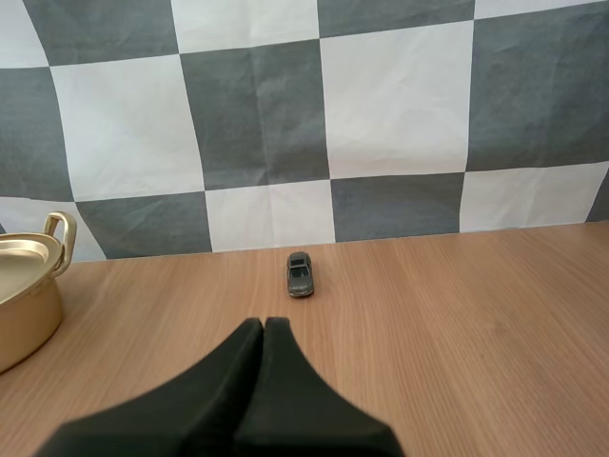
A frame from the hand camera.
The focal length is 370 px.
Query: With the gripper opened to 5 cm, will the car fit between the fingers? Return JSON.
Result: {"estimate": true}
